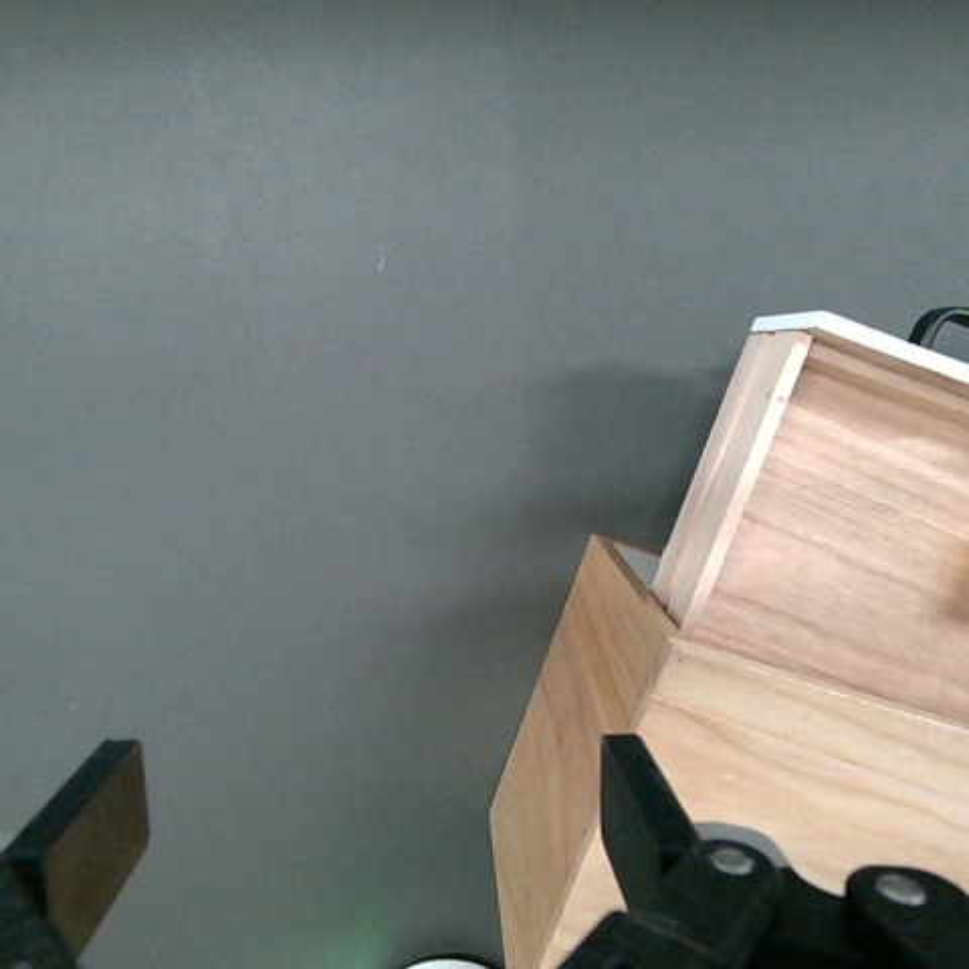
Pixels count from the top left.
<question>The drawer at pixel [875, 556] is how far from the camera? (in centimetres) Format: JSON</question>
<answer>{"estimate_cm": 46.8}</answer>
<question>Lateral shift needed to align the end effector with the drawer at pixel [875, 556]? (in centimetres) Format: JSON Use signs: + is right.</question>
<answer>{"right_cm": 28.0}</answer>
